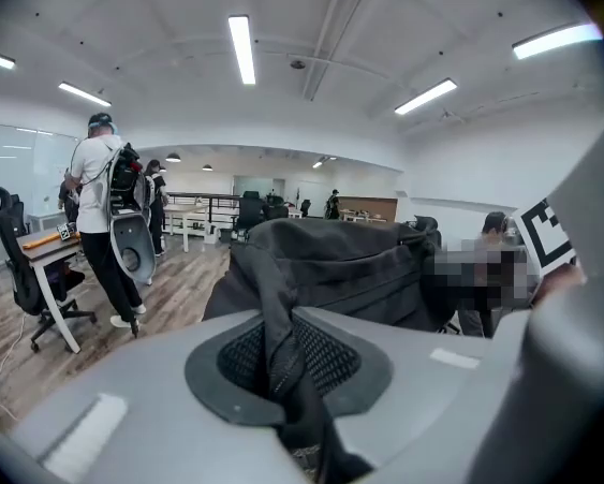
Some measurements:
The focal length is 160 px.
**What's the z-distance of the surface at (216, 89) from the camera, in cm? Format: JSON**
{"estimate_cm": 243.3}

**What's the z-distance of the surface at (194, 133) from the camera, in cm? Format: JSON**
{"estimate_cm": 269.8}

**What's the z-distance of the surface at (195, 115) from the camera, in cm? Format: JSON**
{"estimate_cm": 255.5}

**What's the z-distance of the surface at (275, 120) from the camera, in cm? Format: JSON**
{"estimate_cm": 299.3}

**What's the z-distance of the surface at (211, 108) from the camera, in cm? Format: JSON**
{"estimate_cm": 259.2}

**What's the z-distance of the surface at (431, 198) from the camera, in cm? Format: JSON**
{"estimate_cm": 331.8}

